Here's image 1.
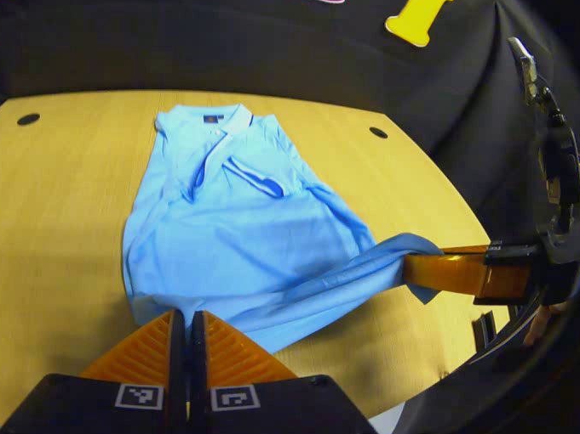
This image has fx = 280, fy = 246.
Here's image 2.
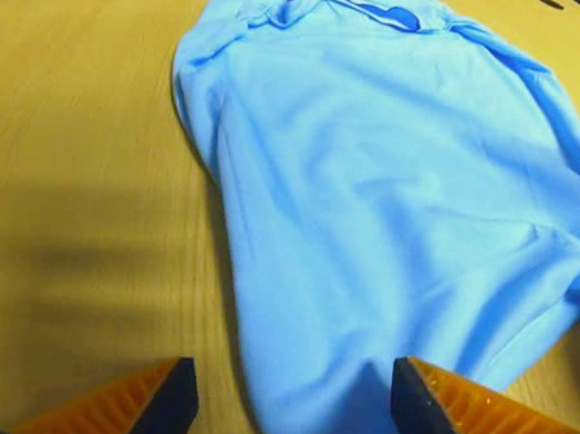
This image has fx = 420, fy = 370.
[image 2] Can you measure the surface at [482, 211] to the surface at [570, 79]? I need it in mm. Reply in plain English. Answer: Straight-line distance, the surface at [482, 211] to the surface at [570, 79]: 264 millimeters.
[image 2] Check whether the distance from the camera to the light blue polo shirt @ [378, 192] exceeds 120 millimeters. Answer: Yep.
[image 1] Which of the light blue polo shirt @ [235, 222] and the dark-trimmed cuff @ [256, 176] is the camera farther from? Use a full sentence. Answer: Given the light blue polo shirt @ [235, 222] and the dark-trimmed cuff @ [256, 176], the farther one from the lens is the dark-trimmed cuff.
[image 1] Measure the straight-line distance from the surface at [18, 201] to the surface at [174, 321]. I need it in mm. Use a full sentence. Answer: A string stretched from the surface at [18, 201] to the surface at [174, 321] would measure 313 millimeters.
